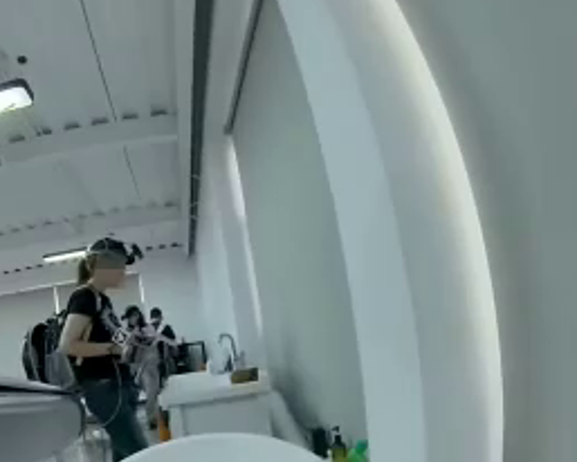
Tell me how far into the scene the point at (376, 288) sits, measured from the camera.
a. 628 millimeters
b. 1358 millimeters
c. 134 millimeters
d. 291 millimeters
a. 628 millimeters
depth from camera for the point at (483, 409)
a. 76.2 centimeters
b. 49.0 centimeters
b. 49.0 centimeters
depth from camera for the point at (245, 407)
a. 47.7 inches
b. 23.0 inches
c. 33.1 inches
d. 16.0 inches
a. 47.7 inches
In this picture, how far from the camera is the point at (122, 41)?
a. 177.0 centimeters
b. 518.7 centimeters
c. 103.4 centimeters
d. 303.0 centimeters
a. 177.0 centimeters
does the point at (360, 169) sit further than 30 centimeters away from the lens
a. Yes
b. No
a. Yes
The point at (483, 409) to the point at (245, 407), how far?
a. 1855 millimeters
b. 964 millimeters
b. 964 millimeters
